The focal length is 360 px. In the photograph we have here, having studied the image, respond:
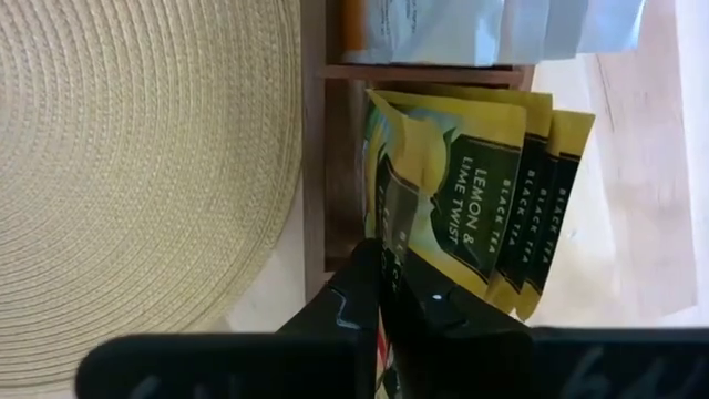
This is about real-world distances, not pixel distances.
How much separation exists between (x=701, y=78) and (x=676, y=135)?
0.092 feet

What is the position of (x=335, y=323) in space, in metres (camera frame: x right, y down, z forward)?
(-0.003, 0.021, 0.061)

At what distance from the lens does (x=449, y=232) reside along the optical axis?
4.86 inches

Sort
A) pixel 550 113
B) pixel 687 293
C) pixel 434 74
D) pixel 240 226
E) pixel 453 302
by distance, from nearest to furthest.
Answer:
pixel 453 302, pixel 550 113, pixel 434 74, pixel 240 226, pixel 687 293

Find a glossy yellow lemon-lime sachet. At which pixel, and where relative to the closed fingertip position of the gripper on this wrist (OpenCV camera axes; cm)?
(443, 205), offset (2.1, -1.6, 1.5)

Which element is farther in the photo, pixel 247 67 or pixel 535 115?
pixel 247 67

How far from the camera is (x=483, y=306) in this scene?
67mm

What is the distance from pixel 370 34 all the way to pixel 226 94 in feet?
0.242

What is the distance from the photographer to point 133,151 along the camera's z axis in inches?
6.69

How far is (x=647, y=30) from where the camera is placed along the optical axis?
16.5 cm

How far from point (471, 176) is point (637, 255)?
159 mm

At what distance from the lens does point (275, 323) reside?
8.07 inches

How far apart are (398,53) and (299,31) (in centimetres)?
6.2

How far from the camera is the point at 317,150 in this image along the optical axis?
0.541 feet

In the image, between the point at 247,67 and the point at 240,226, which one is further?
the point at 240,226

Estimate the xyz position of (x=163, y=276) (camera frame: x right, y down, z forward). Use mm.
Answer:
(-100, 42, 192)

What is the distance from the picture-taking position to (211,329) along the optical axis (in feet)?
0.670

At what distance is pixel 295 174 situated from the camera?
0.178m
